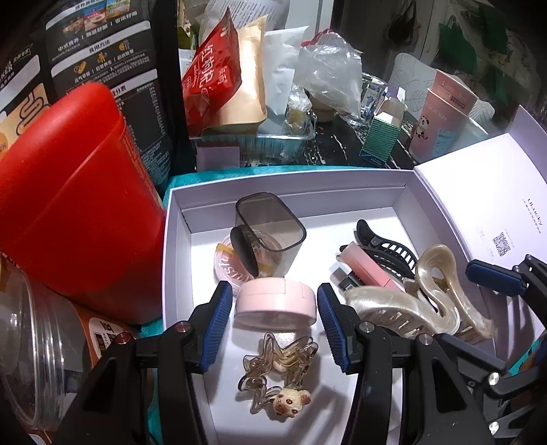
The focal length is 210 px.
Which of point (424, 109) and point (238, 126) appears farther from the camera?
point (424, 109)

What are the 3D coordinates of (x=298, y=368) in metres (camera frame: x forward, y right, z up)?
(0.103, 0.016, -0.080)

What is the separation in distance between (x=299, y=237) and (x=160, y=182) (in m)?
0.16

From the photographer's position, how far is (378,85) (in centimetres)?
33.7

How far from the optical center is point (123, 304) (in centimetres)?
9.9

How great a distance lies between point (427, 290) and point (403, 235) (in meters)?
0.11

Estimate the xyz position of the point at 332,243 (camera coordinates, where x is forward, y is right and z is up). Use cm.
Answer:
(18.2, 5.4, -1.0)

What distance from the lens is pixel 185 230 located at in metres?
0.16

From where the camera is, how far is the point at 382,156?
259mm

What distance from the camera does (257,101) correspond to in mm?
175

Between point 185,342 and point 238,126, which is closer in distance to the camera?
point 185,342

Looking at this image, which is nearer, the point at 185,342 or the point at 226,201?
the point at 185,342

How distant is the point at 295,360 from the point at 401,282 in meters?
0.12

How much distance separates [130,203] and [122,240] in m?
0.02

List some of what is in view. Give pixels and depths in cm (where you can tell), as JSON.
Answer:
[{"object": "tall red canister", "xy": [75, 205]}, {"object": "clear wavy star-shaped clip", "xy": [277, 369]}, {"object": "white box", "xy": [342, 191], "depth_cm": 17.6}, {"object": "round pink pot", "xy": [227, 270], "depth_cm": 15.1}, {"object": "smoky translucent cup", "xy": [269, 236], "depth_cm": 11.8}, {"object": "pink compact", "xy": [275, 302], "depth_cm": 10.4}]

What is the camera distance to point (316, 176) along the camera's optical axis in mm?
157

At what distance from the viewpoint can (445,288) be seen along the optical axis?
4.02 inches

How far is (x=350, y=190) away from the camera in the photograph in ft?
0.58
